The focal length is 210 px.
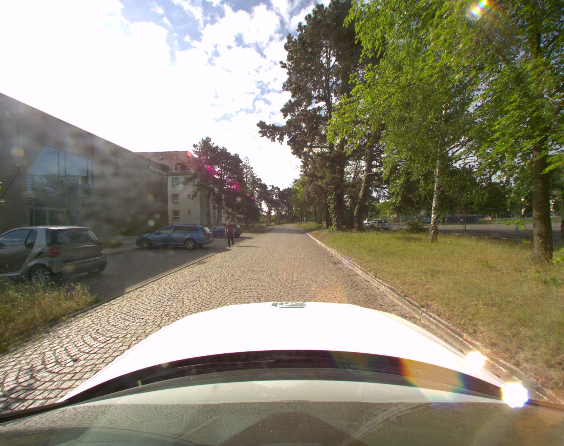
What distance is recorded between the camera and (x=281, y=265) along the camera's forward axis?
7370 mm

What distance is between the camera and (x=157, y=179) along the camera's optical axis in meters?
30.3

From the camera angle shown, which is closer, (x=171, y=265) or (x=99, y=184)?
(x=171, y=265)

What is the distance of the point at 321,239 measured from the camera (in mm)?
15160

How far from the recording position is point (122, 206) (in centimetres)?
2400

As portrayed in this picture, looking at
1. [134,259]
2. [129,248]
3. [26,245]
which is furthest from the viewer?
[129,248]

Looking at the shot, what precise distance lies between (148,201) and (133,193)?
2.76 m

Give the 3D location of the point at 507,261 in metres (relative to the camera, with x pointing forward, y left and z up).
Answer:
(5.45, -5.72, -1.02)

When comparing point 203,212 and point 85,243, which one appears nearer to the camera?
point 85,243

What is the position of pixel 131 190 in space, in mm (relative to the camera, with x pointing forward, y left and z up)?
(25319, 18513, 3686)

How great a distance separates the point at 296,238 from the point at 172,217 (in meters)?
36.7

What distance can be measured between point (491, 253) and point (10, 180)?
39.3 feet

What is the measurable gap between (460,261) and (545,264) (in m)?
1.49

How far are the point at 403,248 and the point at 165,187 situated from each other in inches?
1329

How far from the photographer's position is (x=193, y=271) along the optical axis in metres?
7.09

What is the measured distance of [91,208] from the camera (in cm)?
2006

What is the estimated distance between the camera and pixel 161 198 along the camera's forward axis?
31241 mm

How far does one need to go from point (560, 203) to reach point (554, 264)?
808cm

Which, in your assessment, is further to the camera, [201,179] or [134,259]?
[201,179]

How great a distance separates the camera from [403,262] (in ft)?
20.2

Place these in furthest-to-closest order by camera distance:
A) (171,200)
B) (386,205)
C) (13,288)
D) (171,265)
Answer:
(386,205)
(171,200)
(171,265)
(13,288)

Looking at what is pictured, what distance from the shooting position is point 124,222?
2424 centimetres

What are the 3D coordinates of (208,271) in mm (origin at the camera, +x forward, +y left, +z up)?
(6727, 2452, -1574)
